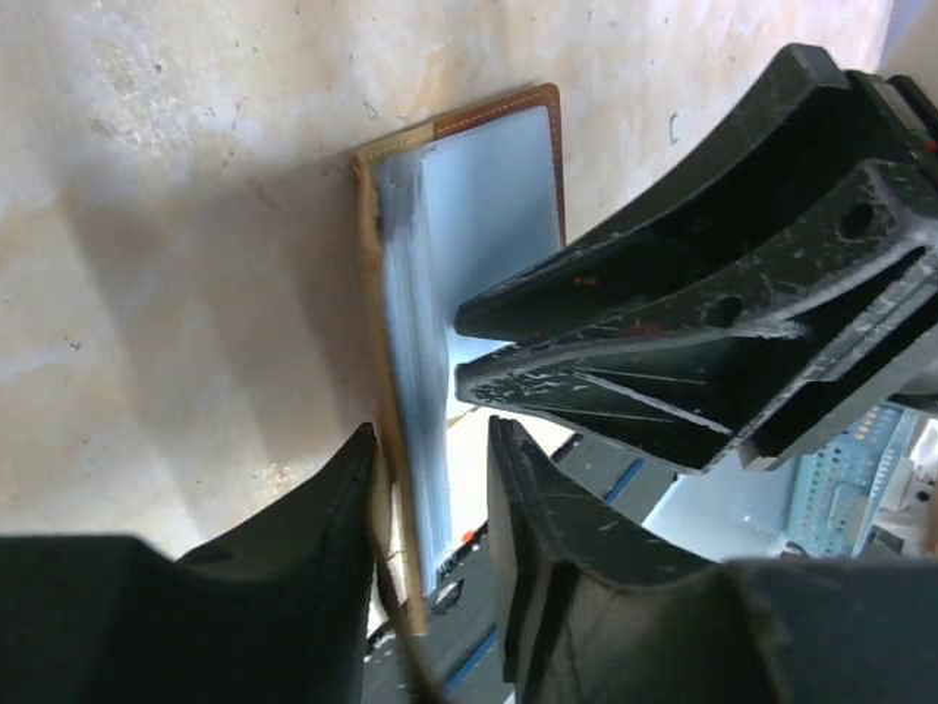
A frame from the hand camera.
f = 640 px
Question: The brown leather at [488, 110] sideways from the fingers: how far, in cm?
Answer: right 1.5 cm

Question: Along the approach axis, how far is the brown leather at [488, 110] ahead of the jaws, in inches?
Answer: 4.2 in

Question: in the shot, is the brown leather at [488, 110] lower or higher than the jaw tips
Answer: higher

